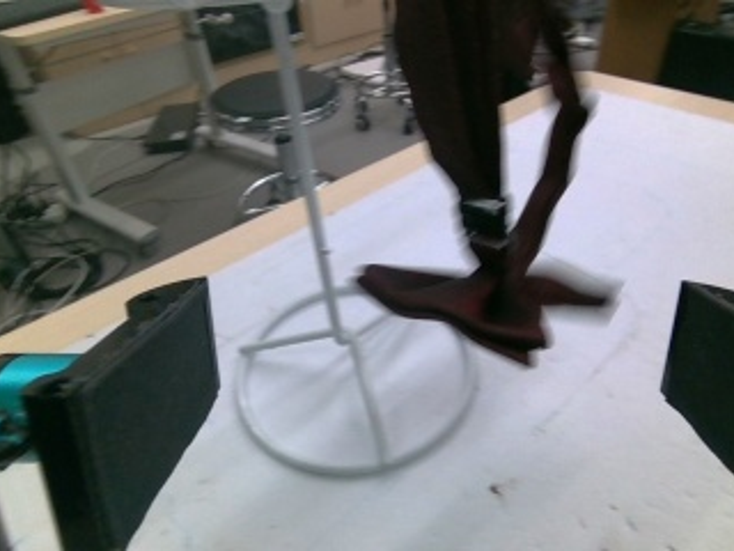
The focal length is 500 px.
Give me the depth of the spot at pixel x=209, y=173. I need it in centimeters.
approximately 190.3 cm
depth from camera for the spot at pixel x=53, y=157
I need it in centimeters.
approximately 153.7 cm
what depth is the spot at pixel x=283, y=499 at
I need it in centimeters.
approximately 23.6 cm
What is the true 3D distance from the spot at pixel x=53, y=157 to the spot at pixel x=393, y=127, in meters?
approximately 1.247 m
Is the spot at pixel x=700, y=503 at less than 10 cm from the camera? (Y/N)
N
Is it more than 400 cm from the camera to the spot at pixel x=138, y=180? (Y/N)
N
